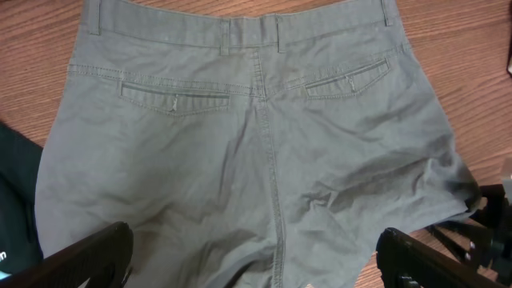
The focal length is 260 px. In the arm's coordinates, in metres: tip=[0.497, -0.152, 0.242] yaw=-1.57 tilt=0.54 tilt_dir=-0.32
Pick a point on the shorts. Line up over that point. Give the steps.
Shorts: at (256, 144)
Spot straight below the gripper: (219, 180)
Offset right in the picture ≈ 0.048 m
Offset up in the picture ≈ 0.048 m
Picture right, in the arm's axes = (cos(yaw), sin(yaw)) = (cos(-1.57), sin(-1.57)) = (0.001, -1.000)
Picture up, in the arm's axes = (-sin(yaw), cos(yaw)) = (1.000, 0.001)
Move = offset right * picture right + offset up * picture up = 0.048 * (0.001, -1.000) + 0.048 * (1.000, 0.001) = (0.048, -0.048) m
Target = tip + move = (0.497, -0.152) + (0.048, -0.048) = (0.545, -0.200) m
Length of the move = sqrt(0.048^2 + (-0.048)^2) = 0.068 m
Lined up to begin with (within 0.02 m)? 0.068 >= 0.02, so no
